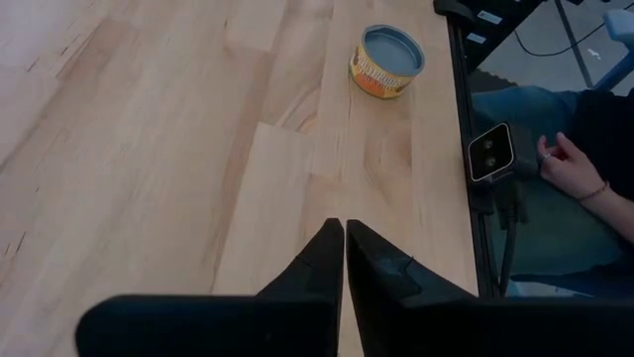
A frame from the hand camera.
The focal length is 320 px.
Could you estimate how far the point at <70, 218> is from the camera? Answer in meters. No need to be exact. 0.19 meters
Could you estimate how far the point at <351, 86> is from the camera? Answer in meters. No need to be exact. 0.31 meters
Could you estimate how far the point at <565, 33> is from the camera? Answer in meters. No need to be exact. 2.59 meters
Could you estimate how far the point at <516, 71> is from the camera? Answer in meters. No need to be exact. 2.12 meters
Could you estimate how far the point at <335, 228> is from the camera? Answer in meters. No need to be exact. 0.10 meters
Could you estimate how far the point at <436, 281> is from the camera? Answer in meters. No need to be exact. 0.06 meters
